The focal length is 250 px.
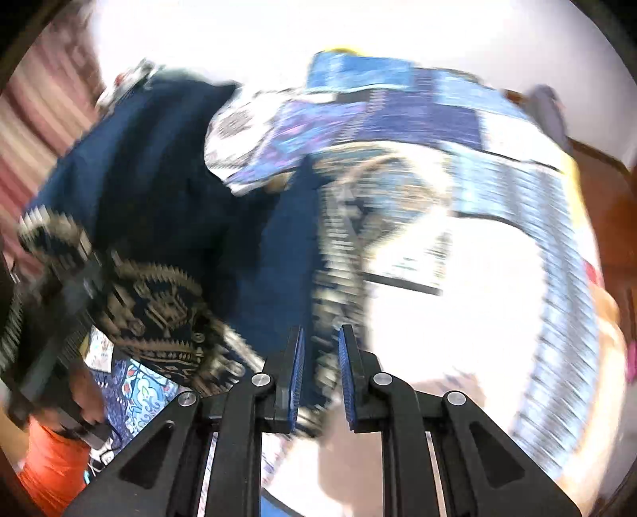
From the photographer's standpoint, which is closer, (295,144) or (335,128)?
(335,128)

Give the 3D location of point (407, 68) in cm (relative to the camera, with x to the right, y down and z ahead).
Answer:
(19.9, -46.1, 39.7)

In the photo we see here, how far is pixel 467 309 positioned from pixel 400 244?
8.8 centimetres

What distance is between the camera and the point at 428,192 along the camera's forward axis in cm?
22.9

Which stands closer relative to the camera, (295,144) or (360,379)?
(360,379)

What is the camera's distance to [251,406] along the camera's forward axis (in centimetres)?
6.3

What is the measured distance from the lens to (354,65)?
44.3 cm

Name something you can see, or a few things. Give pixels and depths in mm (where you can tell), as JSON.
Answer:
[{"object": "orange sleeve", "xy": [52, 469]}, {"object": "bedspread", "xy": [518, 199], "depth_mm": 207}]

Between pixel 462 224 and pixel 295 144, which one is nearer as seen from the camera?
pixel 462 224

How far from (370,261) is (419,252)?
0.157 feet

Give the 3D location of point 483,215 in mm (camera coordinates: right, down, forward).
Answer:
(159, -52, 197)

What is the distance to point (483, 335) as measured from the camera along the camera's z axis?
160 mm

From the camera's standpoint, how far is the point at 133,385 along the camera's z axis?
297 millimetres

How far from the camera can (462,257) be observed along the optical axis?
0.197 meters

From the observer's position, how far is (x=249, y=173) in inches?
15.14

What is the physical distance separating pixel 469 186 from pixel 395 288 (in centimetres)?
14.2

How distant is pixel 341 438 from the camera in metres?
0.158

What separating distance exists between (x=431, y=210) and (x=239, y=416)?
23.5cm
